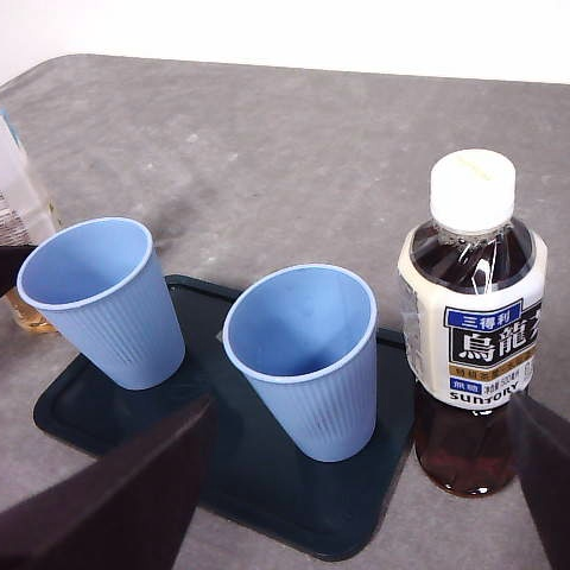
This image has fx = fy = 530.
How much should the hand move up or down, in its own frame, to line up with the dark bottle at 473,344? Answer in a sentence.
Shift 2.9 centimetres down.
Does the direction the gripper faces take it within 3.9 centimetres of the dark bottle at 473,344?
no
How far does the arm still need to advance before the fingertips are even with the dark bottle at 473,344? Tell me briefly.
8.7 centimetres or so.
